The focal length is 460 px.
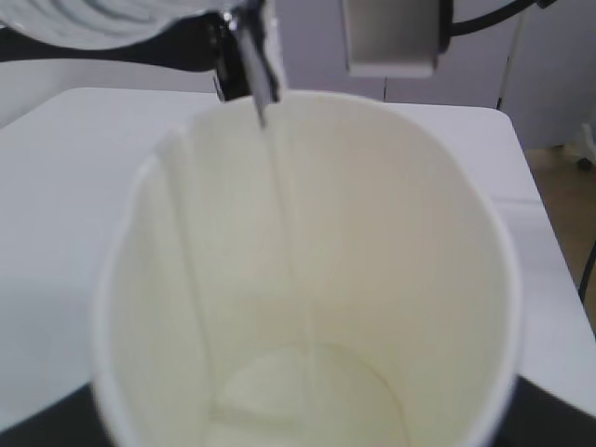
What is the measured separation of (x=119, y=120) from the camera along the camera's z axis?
56.2 cm

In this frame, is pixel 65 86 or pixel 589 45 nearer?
pixel 65 86

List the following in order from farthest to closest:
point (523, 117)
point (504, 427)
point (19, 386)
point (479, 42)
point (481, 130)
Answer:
point (523, 117), point (479, 42), point (481, 130), point (19, 386), point (504, 427)

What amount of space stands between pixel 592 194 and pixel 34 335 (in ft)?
6.374

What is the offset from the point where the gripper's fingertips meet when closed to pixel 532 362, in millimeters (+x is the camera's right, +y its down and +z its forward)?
(135, 56, 152)

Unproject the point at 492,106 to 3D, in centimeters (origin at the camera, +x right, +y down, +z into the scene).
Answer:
(69.9, -36.7, 166.2)

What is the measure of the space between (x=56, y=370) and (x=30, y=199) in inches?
8.28

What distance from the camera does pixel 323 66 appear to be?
1.536m

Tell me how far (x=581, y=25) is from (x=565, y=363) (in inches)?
63.99

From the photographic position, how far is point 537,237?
0.366 m

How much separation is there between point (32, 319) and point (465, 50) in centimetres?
153.1

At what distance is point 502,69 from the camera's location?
157.0 centimetres

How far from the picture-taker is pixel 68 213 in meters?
0.405

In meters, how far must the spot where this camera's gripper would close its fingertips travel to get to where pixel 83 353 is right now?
0.217

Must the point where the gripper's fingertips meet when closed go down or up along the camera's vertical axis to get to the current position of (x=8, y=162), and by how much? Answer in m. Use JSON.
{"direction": "up", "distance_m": 0.083}

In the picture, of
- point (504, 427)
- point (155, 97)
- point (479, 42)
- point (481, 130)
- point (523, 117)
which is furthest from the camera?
point (523, 117)

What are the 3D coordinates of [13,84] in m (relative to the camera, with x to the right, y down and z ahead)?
(-0.351, -0.153, 0.570)

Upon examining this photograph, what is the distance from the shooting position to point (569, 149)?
196.5 cm

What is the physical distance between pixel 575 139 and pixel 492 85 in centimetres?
53.3

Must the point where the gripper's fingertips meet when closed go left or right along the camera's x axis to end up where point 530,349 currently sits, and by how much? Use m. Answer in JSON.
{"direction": "right", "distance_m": 0.138}

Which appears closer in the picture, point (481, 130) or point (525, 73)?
point (481, 130)

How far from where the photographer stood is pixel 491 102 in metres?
1.649

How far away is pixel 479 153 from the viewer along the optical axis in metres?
0.478

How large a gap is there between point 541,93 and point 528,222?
152.5 centimetres

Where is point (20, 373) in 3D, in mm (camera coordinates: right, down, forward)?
(-163, 97, 272)

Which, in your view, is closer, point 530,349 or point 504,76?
point 530,349

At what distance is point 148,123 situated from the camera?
0.555 meters
